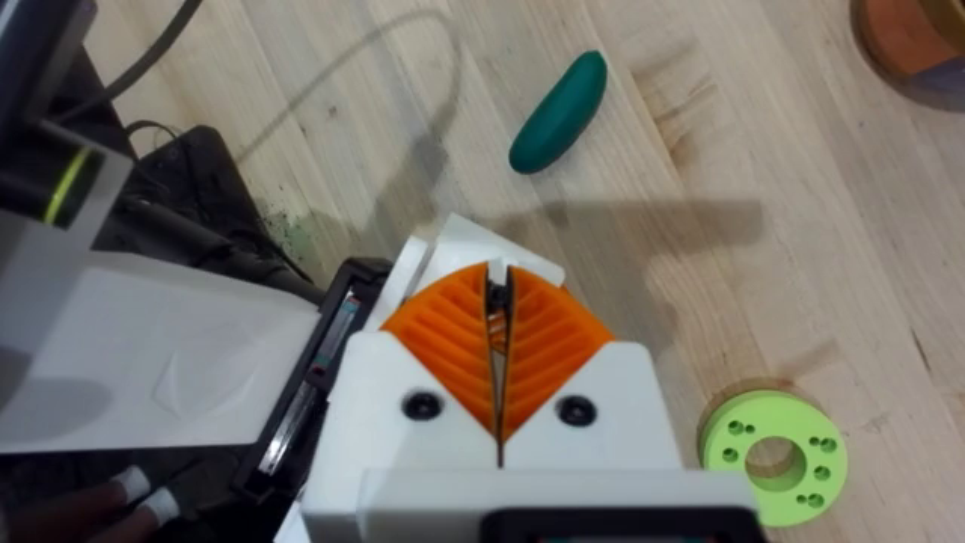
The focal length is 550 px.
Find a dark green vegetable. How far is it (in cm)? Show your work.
Pixel: (558, 121)
Opposite edges: (519, 171), (604, 61)
Span in pixels = sqrt((604 - 519)^2 + (171 - 61)^2) = 139 px
True span ≈ 8.8 cm
Depth = focal length * true span / span in pixels = 550 * 8.8 / 139 = 34.8 cm
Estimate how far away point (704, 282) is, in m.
0.378
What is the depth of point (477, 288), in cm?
16.0
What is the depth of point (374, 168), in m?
0.403
